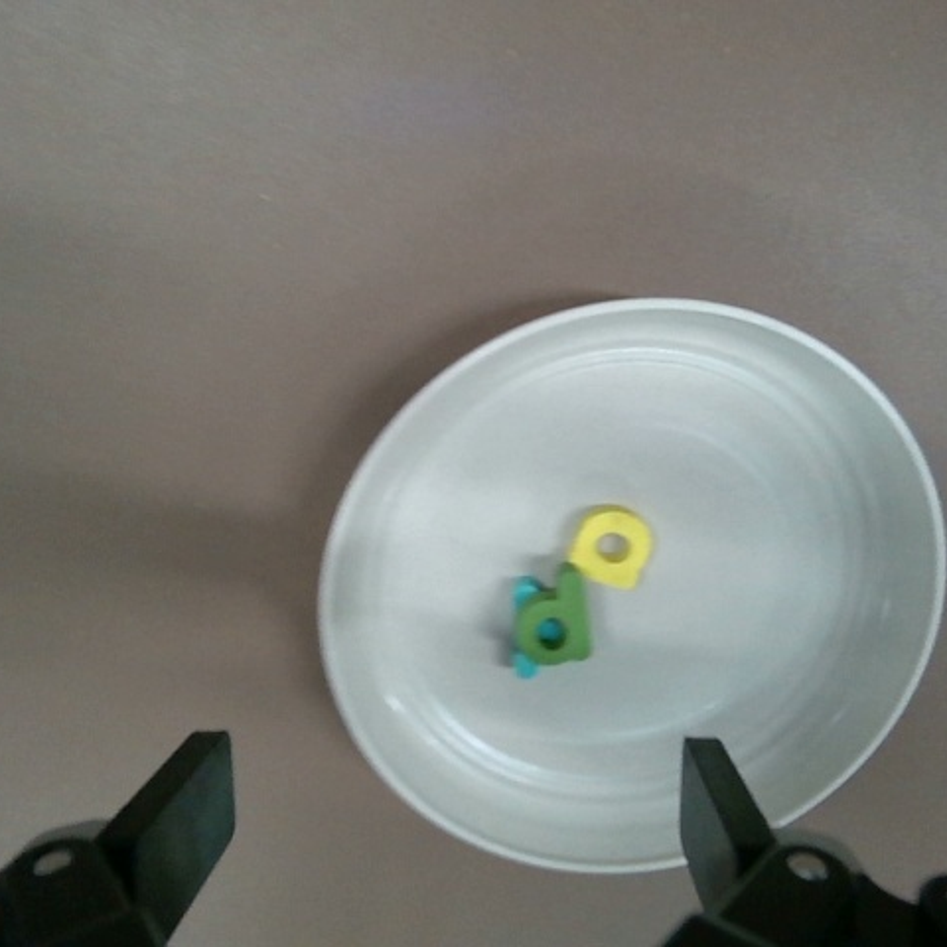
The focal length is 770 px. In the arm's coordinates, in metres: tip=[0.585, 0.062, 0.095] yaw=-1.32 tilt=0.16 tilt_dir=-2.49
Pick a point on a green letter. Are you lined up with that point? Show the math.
Green letter: at (553, 628)
Going straight down, the gripper lands at: (460, 582)
Error right in the image ≈ 0.030 m
Error up in the image ≈ -0.015 m
Image right, in the arm's axes = (cos(yaw), sin(yaw)) = (cos(-1.32), sin(-1.32)) = (0.248, -0.969)
Image up, in the arm's axes = (-sin(yaw), cos(yaw)) = (0.969, 0.248)
Move = error right * image right + error up * image up = 0.030 * (0.248, -0.969) + (-0.015) * (0.969, 0.248) = (-0.007, -0.033) m
Goal = tip + move = (0.585, 0.062) + (-0.007, -0.033) = (0.578, 0.029) m
Length of the move = sqrt((-0.007)^2 + (-0.033)^2) = 0.034 m
Lined up (within 0.02 m)? 0.034 >= 0.02, so no
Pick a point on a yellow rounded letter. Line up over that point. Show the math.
Yellow rounded letter: at (612, 549)
Going straight down, the gripper lands at: (460, 582)
Error right in the image ≈ 0.051 m
Error up in the image ≈ 0.010 m
Image right, in the arm's axes = (cos(yaw), sin(yaw)) = (cos(-1.32), sin(-1.32)) = (0.248, -0.969)
Image up, in the arm's axes = (-sin(yaw), cos(yaw)) = (0.969, 0.248)
Move = error right * image right + error up * image up = 0.051 * (0.248, -0.969) + 0.010 * (0.969, 0.248) = (0.022, -0.047) m
Goal = tip + move = (0.585, 0.062) + (0.022, -0.047) = (0.607, 0.015) m
Length of the move = sqrt(0.022^2 + (-0.047)^2) = 0.052 m
Lined up to begin with (within 0.02 m)? 0.052 >= 0.02, so no
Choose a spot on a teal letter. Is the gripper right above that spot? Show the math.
Teal letter: at (523, 590)
Going straight down, the gripper lands at: (460, 582)
Error right in the image ≈ 0.021 m
Error up in the image ≈ -0.002 m
Image right, in the arm's axes = (cos(yaw), sin(yaw)) = (cos(-1.32), sin(-1.32)) = (0.248, -0.969)
Image up, in the arm's axes = (-sin(yaw), cos(yaw)) = (0.969, 0.248)
Move = error right * image right + error up * image up = 0.021 * (0.248, -0.969) + (-0.002) * (0.969, 0.248) = (0.003, -0.021) m
Goal = tip + move = (0.585, 0.062) + (0.003, -0.021) = (0.588, 0.041) m
Length of the move = sqrt(0.003^2 + (-0.021)^2) = 0.021 m
Lined up (within 0.02 m)? 0.021 >= 0.02, so no
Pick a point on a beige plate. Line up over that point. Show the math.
Beige plate: at (805, 590)
Going straight down, the gripper lands at: (460, 582)
Error right in the image ≈ 0.119 m
Error up in the image ≈ -0.009 m
Image right, in the arm's axes = (cos(yaw), sin(yaw)) = (cos(-1.32), sin(-1.32)) = (0.248, -0.969)
Image up, in the arm's axes = (-sin(yaw), cos(yaw)) = (0.969, 0.248)
Move = error right * image right + error up * image up = 0.119 * (0.248, -0.969) + (-0.009) * (0.969, 0.248) = (0.021, -0.118) m
Goal = tip + move = (0.585, 0.062) + (0.021, -0.118) = (0.606, -0.056) m
Length of the move = sqrt(0.021^2 + (-0.118)^2) = 0.120 m
Lined up to begin with (within 0.02 m)? 0.120 >= 0.02, so no
